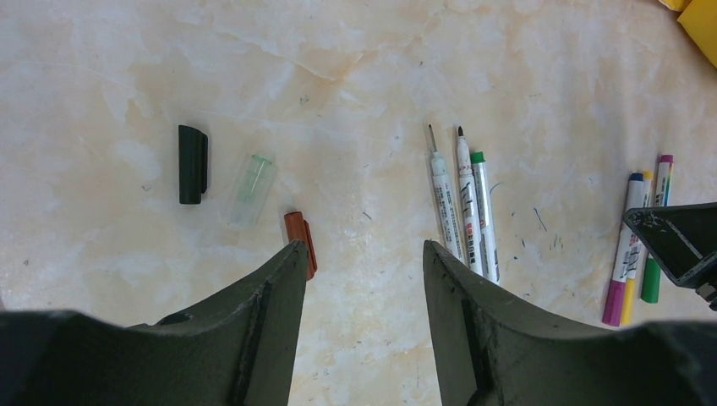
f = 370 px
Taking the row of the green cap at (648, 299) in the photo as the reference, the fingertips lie above it.
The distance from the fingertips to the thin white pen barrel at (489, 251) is 15.2 cm.
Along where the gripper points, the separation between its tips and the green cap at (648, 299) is 7.0 cm.
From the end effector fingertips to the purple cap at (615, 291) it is 29.4 cm.
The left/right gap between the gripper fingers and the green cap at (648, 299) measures 27.0 cm right.
